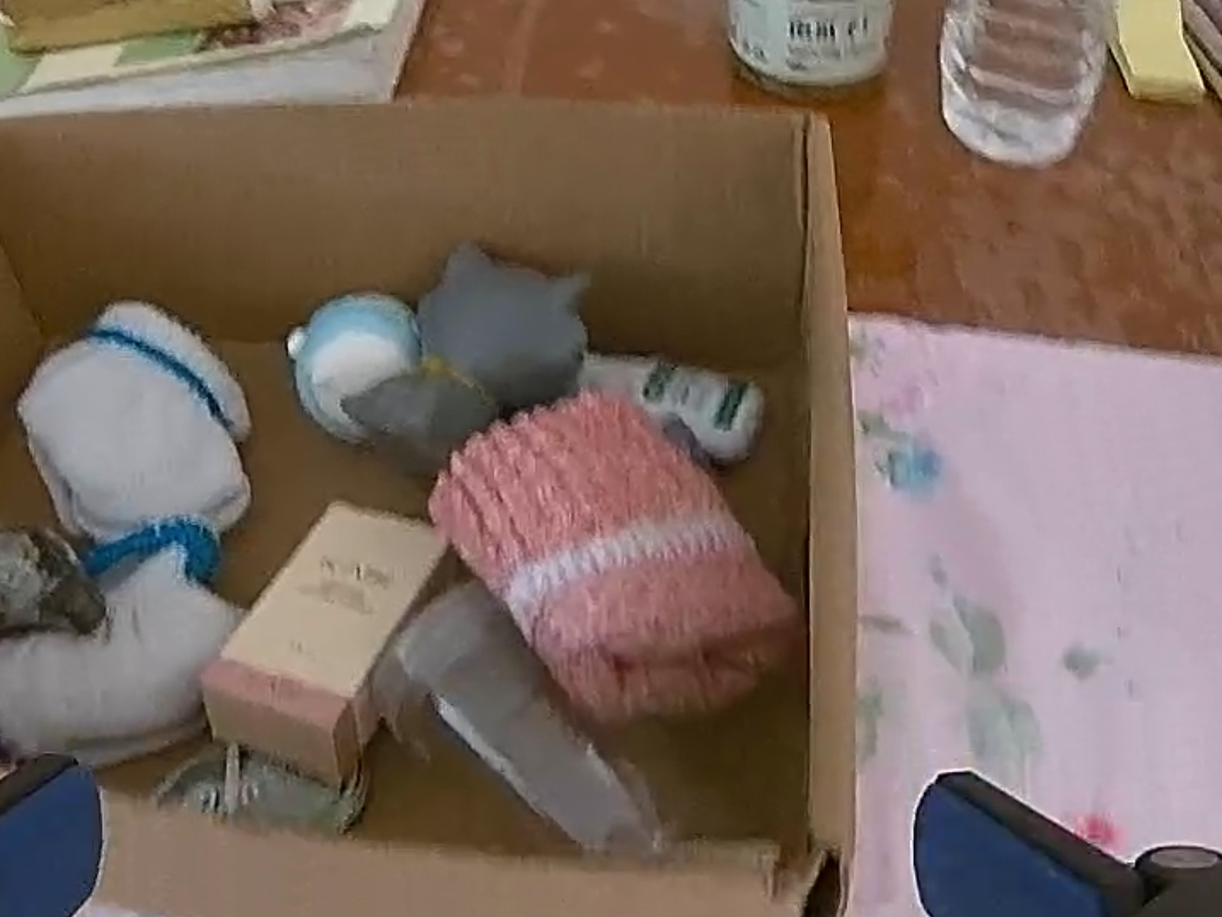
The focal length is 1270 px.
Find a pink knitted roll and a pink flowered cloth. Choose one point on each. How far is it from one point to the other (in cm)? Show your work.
Pink knitted roll: at (607, 547), depth ≈ 29.4 cm
Pink flowered cloth: at (1118, 609), depth ≈ 35.0 cm
Offset in the image plane ≈ 16.1 cm
Depth offset = 35.0 - 29.4 = 5.6 cm
Distance = √(offset in the image plane² + depth offset²) = √(16.1² + 5.6²) = 17.0 cm
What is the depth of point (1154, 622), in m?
0.345
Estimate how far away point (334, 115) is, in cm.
36.3
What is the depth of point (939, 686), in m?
0.342
